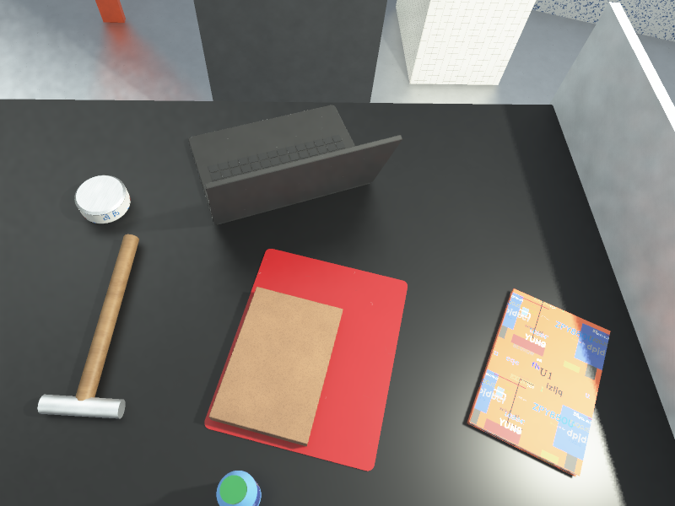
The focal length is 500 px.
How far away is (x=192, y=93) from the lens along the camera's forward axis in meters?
2.28

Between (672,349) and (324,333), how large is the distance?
531mm

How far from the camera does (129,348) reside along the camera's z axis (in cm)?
77.0

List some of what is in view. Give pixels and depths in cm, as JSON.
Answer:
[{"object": "hammer", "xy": [98, 350], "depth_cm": 74.1}, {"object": "bottle", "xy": [238, 490], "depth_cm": 57.1}, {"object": "book", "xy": [542, 382], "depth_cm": 77.7}, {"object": "laptop", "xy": [278, 149], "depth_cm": 96.6}]

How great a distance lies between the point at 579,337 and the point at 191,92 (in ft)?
6.57

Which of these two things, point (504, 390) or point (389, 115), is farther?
point (389, 115)

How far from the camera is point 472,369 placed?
2.599 feet

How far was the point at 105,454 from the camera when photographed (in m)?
0.70

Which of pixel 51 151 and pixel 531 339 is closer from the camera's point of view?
pixel 531 339

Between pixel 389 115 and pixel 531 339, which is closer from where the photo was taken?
pixel 531 339

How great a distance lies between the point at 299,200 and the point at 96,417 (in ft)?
1.54

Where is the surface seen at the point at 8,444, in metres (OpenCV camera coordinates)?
(-0.456, 0.265, 0.694)

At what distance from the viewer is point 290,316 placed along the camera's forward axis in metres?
0.79

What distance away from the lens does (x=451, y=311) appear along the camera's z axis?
0.84 meters

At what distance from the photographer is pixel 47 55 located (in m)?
2.33

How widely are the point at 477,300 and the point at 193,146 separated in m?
0.60

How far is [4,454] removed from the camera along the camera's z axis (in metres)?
0.69

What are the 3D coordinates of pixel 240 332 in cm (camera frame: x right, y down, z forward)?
(-14.8, 12.2, 76.7)
